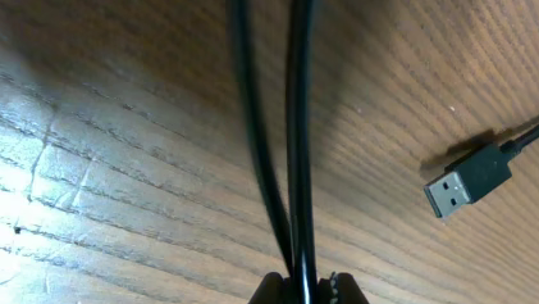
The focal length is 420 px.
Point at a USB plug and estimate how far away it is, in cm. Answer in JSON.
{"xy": [479, 172], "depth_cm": 14.6}
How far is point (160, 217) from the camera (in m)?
0.107
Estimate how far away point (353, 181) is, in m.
0.132
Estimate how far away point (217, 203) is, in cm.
11.2
